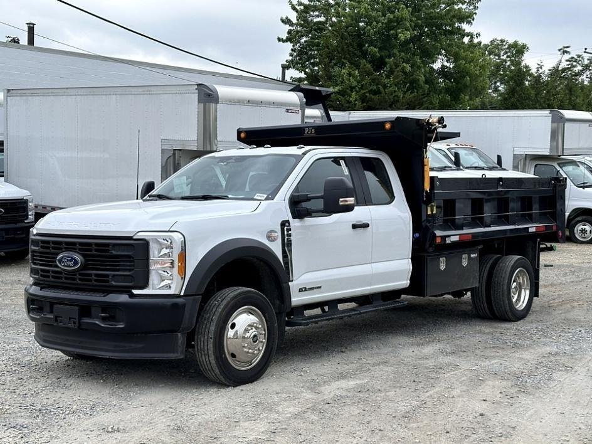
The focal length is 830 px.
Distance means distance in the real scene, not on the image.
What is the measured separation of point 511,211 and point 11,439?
6.47m

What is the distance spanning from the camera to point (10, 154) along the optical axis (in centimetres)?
1633

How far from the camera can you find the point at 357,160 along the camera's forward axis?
8141 mm

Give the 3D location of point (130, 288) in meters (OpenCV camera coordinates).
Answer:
(-1.25, 0.50, 6.24)

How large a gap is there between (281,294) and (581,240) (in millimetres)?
13738

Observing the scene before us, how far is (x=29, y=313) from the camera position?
6.73m

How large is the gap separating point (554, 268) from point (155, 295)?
10.1 meters

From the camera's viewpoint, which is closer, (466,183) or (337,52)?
(466,183)

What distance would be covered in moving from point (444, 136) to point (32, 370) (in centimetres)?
563

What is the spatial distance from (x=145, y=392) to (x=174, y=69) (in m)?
24.8

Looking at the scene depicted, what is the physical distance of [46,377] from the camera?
684 centimetres

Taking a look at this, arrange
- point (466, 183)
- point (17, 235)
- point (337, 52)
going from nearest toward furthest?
point (466, 183), point (17, 235), point (337, 52)

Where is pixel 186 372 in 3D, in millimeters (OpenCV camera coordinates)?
(-936, 1290, 7062)

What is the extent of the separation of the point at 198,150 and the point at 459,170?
5688 millimetres

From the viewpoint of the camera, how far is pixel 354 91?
35438mm

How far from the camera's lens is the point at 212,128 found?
12.8m

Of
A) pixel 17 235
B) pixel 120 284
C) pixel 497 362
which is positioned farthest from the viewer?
pixel 17 235

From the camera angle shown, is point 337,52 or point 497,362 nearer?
point 497,362

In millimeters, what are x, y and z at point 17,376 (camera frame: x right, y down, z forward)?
(-2301, 1279, 6828)

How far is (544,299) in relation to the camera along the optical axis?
1129 centimetres

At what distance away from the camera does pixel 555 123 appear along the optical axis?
1947 cm

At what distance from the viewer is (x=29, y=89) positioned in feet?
52.6

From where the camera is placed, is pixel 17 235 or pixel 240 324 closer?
pixel 240 324
